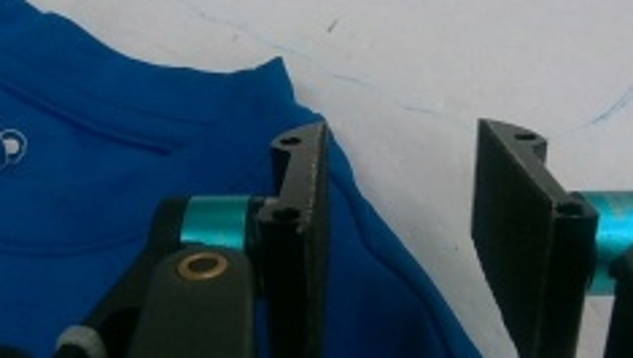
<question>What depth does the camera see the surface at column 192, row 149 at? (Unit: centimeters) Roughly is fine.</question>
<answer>13 cm</answer>
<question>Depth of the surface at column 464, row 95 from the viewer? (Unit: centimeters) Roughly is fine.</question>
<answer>14 cm</answer>
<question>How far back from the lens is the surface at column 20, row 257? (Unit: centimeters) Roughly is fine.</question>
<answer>13 cm</answer>
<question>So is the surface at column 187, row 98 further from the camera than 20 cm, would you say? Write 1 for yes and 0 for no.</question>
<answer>0</answer>
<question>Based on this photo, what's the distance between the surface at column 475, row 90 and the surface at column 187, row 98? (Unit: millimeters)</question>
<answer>70 mm</answer>
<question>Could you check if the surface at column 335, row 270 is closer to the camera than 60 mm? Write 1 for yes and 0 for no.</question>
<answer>0</answer>
